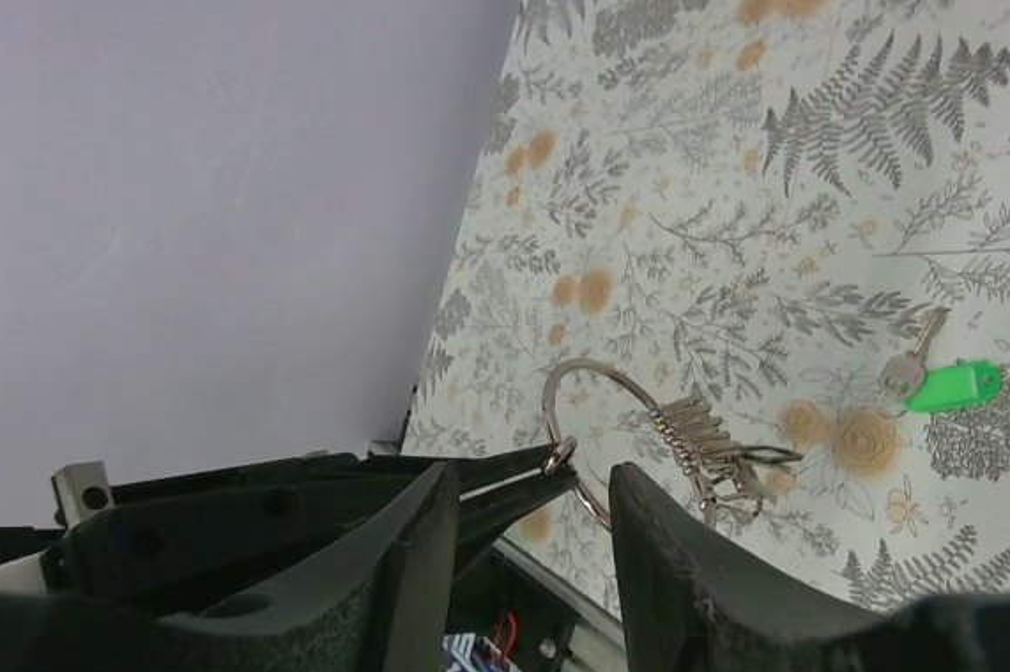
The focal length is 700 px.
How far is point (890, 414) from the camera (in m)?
0.38
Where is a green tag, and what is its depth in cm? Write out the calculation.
Pixel: (959, 386)
Edges: (948, 366), (956, 407)
Apparent size = √((956 - 948)² + (407 - 366)²) = 42 px
Actual size ≈ 2.2 cm
Distance = focal length × actual size / apparent size = 700 × 2.2 / 42 = 36.7 cm
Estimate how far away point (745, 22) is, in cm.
50.0
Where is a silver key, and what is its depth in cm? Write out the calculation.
Pixel: (904, 374)
Edges: (894, 392), (941, 307)
Apparent size = √((941 - 894)² + (392 - 307)²) = 97 px
Actual size ≈ 5.2 cm
Distance = focal length × actual size / apparent size = 700 × 5.2 / 97 = 37.5 cm
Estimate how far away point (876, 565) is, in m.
0.38
